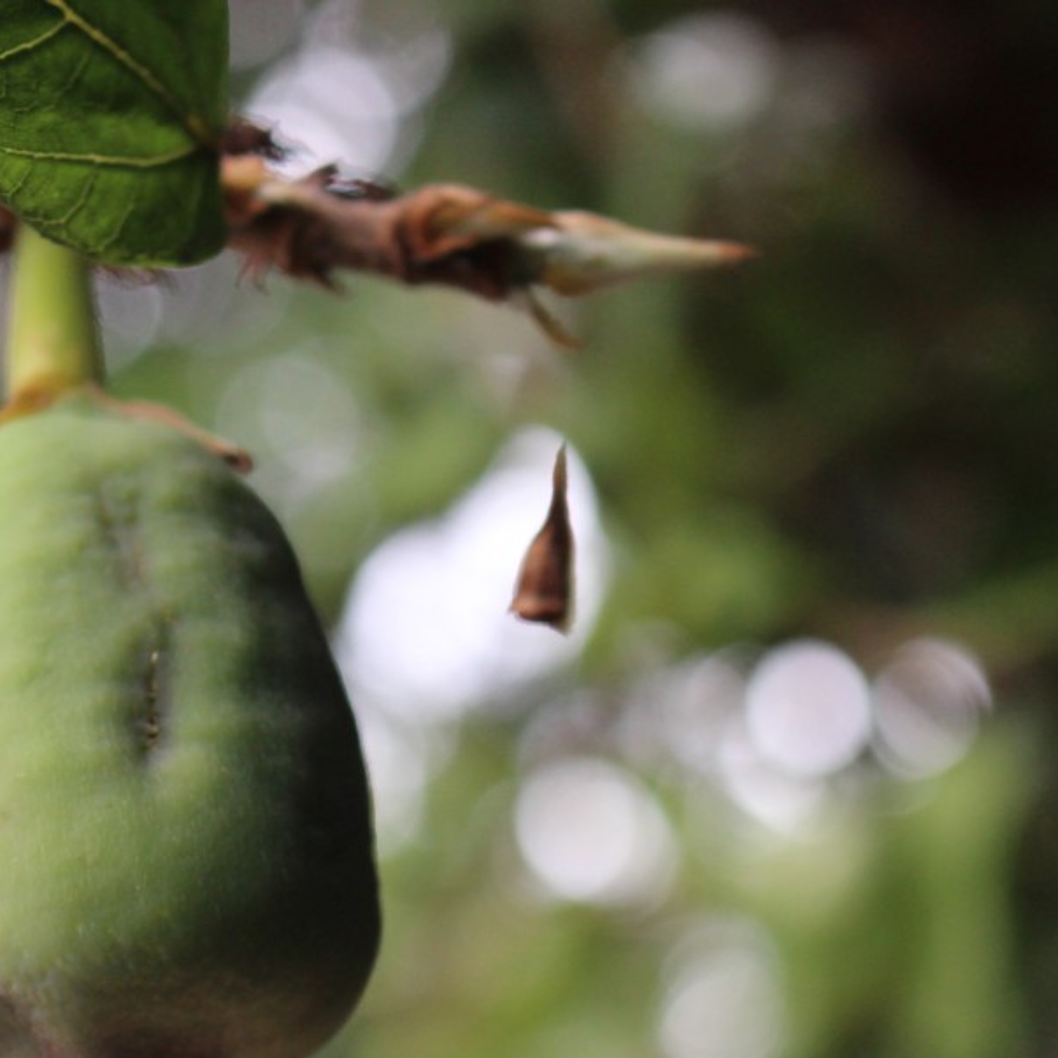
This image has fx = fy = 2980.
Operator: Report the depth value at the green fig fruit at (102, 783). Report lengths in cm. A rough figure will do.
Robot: 23cm.
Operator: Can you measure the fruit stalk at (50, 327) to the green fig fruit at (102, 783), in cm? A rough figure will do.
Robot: 6cm.
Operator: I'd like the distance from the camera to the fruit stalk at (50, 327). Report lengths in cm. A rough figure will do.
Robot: 27cm.
